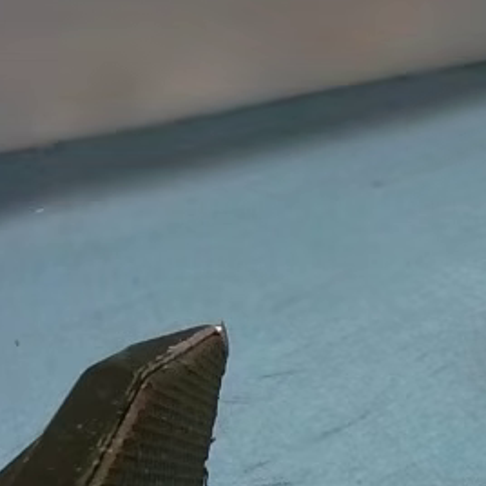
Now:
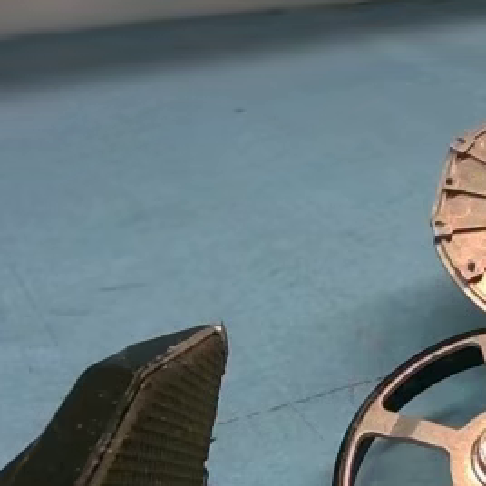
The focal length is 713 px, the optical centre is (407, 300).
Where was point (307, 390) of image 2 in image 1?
[462, 485]
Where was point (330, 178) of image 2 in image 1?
[470, 254]
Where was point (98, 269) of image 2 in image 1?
[257, 355]
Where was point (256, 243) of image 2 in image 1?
[403, 326]
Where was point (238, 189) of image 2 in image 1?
[382, 268]
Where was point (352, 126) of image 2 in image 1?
out of view
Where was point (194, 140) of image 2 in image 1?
[337, 218]
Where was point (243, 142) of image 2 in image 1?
[384, 218]
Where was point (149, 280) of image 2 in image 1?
[304, 366]
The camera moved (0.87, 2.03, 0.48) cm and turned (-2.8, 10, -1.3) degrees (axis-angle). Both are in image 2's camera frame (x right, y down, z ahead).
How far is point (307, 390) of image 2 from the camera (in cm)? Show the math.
Match in image 1: (462, 485)
Lens distortion: small
With the camera's turn undone = (462, 485) rotated by (2.8, -10, 1.3) degrees = (334, 448)
Disparity in y = 448 − 390 = 58 px
Pixels from centre = 448 − 300 = 148 px
Depth = (focal length × move down − pixels from centre × move ahead) / disparity = (713 × 2.03 − 148 × 0.48) / 58 = (1447.39 − 71.04) / 58 = 1376.35 / 58 = 23.7 cm
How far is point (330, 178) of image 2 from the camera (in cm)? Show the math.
Match in image 1: (470, 254)
Lens distortion: small
With the camera's turn undone = (470, 254) rotated by (2.8, -10, 1.3) degrees = (347, 219)
Disparity in y = 219 − 178 = 41 px
Pixels from centre = 219 − 300 = -81 px
Depth = (focal length × move down − pixels from centre × move ahead) / disparity = (713 × 2.03 − (-81) × 0.48) / 41 = (1447.39 − (-38.88)) / 41 = 1486.27 / 41 = 36.3 cm
